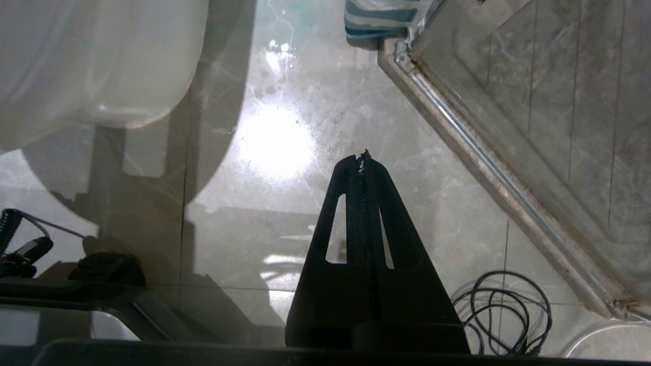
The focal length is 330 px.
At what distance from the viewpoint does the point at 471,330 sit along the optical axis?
57.5 centimetres

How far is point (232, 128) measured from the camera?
22.79 inches

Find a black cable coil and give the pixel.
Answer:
[513,310]

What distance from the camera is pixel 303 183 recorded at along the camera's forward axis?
58.2 cm

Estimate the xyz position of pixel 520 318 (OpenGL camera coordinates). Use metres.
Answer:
(0.342, -0.238, -0.578)

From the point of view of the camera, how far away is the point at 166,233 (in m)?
0.577

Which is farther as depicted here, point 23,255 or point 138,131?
point 138,131

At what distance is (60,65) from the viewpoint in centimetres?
26.7

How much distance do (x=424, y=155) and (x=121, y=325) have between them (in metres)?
0.502

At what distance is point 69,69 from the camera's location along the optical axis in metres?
0.282

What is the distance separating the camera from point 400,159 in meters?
0.584

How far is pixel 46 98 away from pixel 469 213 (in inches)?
23.42

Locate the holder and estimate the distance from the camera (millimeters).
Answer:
(382,20), 479 millimeters

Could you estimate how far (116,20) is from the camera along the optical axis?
0.330 meters

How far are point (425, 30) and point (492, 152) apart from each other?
0.233 meters

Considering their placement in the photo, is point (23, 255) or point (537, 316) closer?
point (23, 255)

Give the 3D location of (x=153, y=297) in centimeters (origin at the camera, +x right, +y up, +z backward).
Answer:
(-21.4, -13.7, -39.7)

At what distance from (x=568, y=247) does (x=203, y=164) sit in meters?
0.640
